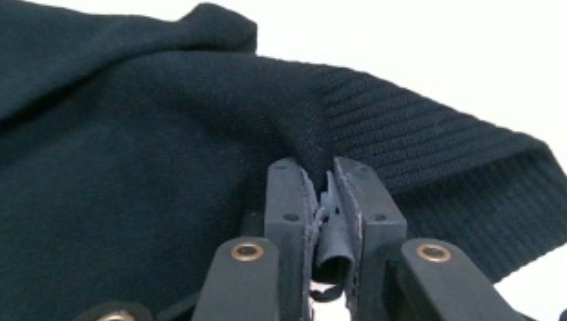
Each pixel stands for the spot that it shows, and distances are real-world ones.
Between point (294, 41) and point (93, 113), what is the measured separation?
81 mm

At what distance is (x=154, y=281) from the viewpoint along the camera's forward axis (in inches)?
4.20

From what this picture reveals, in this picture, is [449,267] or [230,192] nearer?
[449,267]

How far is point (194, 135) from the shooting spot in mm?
114

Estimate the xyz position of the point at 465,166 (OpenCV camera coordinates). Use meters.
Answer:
(0.046, 0.002, 0.100)

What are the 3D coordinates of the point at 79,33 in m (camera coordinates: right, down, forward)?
(-0.067, -0.041, 0.130)

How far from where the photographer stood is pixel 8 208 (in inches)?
4.39

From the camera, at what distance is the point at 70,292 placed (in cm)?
10.2

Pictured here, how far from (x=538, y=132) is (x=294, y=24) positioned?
105 mm

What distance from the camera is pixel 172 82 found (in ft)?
0.36

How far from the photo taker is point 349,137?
0.342ft

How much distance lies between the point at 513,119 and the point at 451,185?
0.232ft

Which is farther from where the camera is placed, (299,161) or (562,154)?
(562,154)

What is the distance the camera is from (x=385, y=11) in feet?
0.56

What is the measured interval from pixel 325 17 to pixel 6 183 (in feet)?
0.43

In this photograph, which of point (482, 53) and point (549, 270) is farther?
point (482, 53)

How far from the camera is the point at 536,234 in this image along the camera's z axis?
0.10m

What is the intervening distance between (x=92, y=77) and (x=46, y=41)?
2.5cm

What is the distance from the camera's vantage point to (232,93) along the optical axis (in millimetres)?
105

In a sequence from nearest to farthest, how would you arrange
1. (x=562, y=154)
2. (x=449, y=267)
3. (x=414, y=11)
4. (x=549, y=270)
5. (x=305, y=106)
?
(x=449, y=267) → (x=305, y=106) → (x=549, y=270) → (x=562, y=154) → (x=414, y=11)

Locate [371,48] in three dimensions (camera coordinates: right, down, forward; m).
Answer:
(0.036, -0.046, 0.162)

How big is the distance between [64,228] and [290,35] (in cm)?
10.8

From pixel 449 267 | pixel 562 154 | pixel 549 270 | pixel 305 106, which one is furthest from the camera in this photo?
pixel 562 154
